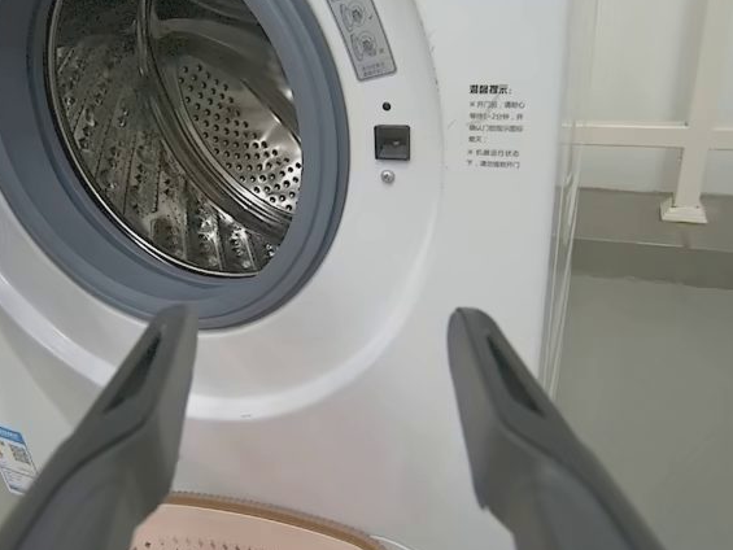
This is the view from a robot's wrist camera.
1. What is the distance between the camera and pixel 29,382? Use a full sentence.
From where the picture was taken, pixel 29,382 is about 58.9 cm away.
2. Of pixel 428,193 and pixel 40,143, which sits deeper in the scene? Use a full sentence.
Given pixel 428,193 and pixel 40,143, the farther one from the lens is pixel 40,143.
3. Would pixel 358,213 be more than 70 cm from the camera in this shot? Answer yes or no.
no
